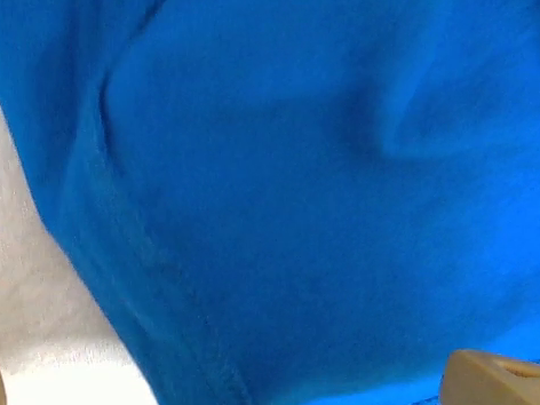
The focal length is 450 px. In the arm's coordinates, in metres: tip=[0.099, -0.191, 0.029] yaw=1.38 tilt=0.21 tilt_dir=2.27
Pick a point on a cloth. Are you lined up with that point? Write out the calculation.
Cloth: pixel (301, 152)
Going straight down, the gripper lands at: (210, 338)
Gap right in the image ≈ 0.020 m
Gap up in the image ≈ 0.044 m
Image right, in the arm's axes = (cos(yaw), sin(yaw)) = (cos(1.38), sin(1.38)) = (0.190, 0.982)
Image up, in the arm's axes = (-sin(yaw), cos(yaw)) = (-0.982, 0.190)
Move = gap right · image right + gap up · image up = 0.020 · (0.190, 0.982) + 0.044 · (-0.982, 0.190) = (-0.039, 0.028) m
Target = tip + move = (0.099, -0.191) + (-0.039, 0.028) = (0.060, -0.163) m
Distance to move = √((-0.039)² + 0.028²) = 0.048 m
Lined up (within 0.02 m)? 0.048 ≥ 0.02, so no
